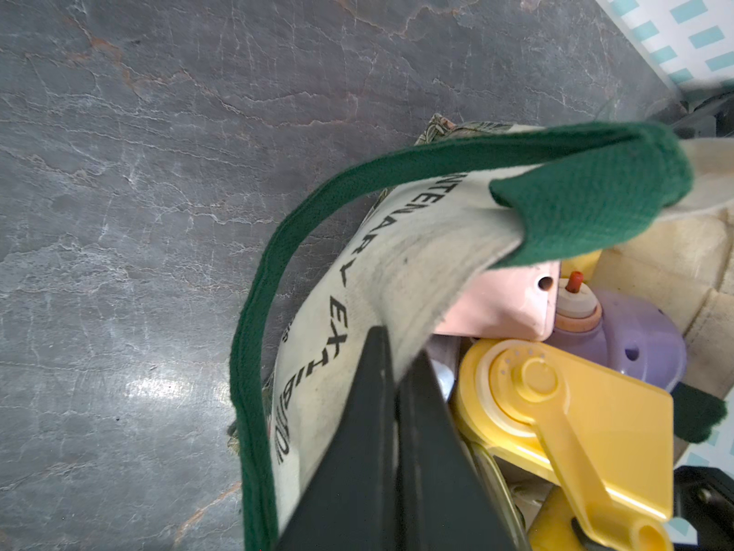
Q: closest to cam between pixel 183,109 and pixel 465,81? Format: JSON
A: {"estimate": "pixel 183,109"}
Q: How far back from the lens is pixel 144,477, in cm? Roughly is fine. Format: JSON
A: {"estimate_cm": 26}
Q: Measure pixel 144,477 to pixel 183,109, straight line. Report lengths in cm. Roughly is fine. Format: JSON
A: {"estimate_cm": 28}
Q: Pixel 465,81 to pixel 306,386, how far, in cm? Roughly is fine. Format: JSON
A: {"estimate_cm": 37}
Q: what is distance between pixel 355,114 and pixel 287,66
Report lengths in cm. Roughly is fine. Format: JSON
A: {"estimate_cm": 7}
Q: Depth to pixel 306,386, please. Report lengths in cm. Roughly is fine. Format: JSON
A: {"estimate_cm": 11}
